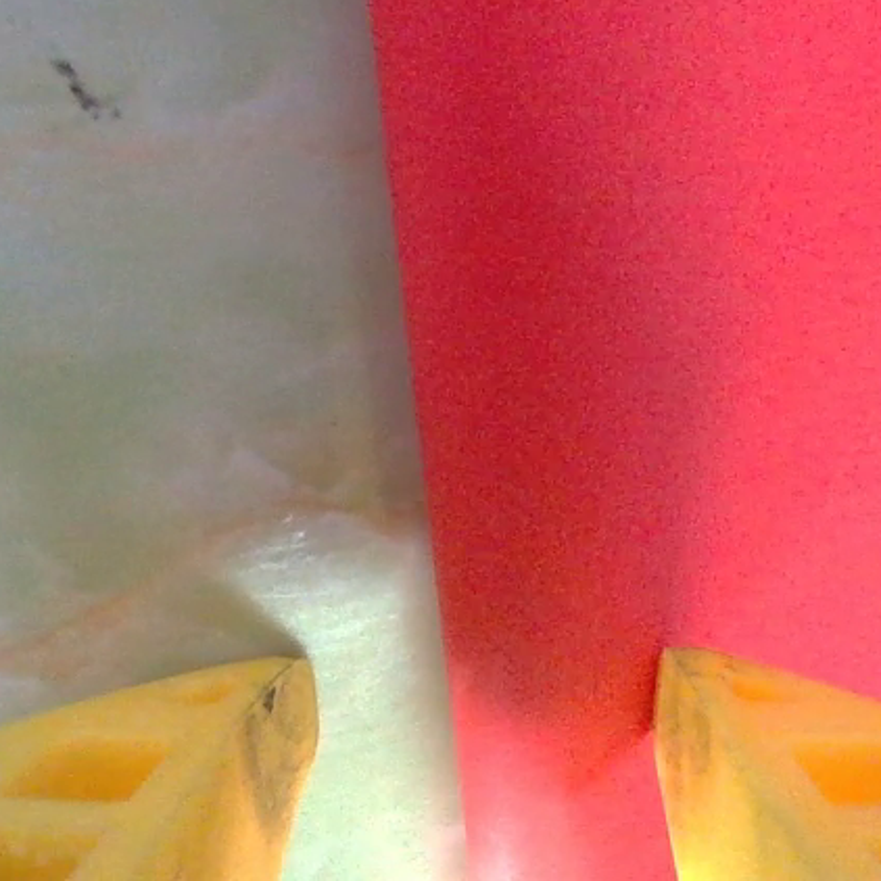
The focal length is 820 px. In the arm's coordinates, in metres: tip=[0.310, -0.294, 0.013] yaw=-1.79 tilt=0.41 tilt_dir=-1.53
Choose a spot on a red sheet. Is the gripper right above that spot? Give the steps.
Red sheet: at (737, 145)
Spot straight below the gripper: (474, 635)
Gap right in the image ≈ 0.027 m
Gap up in the image ≈ 0.054 m
Image right, in the arm's axes = (cos(yaw), sin(yaw)) = (cos(-1.79), sin(-1.79)) = (-0.217, -0.976)
Image up, in the arm's axes = (-sin(yaw), cos(yaw)) = (0.976, -0.217)
Move = gap right * image right + gap up * image up = 0.027 * (-0.217, -0.976) + 0.054 * (0.976, -0.217) = (0.047, -0.038) m
Target = tip + move = (0.310, -0.294) + (0.047, -0.038) = (0.357, -0.332) m
Length of the move = sqrt(0.047^2 + (-0.038)^2) = 0.060 m
Lined up (within 0.02 m)? 0.060 >= 0.02, so no
